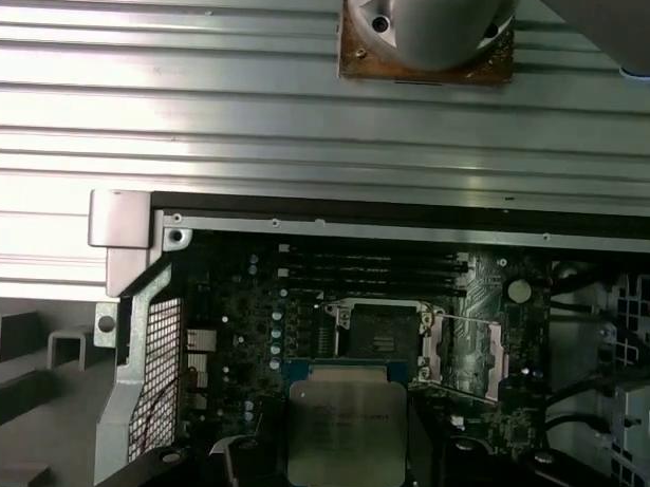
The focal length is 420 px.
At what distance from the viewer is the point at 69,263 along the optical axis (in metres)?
0.380

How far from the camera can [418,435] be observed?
0.134 metres

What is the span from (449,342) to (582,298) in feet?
0.450

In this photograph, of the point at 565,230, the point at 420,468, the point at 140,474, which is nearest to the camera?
the point at 140,474

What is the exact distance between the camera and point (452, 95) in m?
0.390

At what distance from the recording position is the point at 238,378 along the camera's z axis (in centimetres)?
35.4

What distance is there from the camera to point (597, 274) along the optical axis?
0.372 m

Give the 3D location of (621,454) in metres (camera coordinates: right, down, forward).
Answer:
(0.243, 0.173, 0.339)

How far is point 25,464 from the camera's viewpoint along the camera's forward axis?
14.42 inches

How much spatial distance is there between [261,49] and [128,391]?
0.313 m

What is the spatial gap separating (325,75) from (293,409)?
322mm

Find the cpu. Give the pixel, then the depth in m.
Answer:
[347, 436], 0.149 m

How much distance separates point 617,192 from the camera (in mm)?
388

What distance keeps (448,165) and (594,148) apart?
138mm

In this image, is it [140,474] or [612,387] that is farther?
[612,387]

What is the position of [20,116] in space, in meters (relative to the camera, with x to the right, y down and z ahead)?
(-0.283, -0.118, 0.384)

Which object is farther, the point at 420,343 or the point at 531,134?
the point at 531,134

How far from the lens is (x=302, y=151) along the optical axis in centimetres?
38.6
